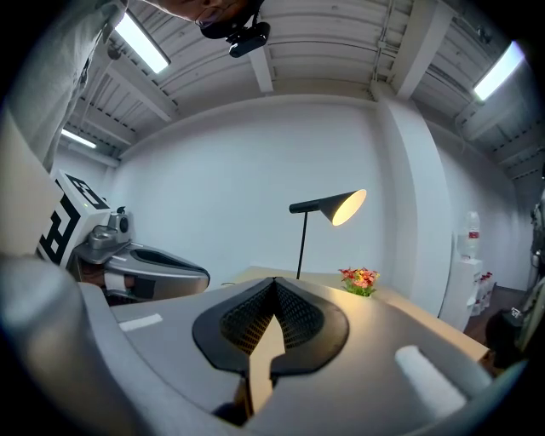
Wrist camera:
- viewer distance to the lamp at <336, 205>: 358 mm
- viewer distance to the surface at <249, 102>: 1277 mm
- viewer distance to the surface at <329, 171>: 1044 mm
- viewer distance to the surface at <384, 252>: 868 mm
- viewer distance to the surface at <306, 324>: 59 mm
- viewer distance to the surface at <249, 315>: 66 mm
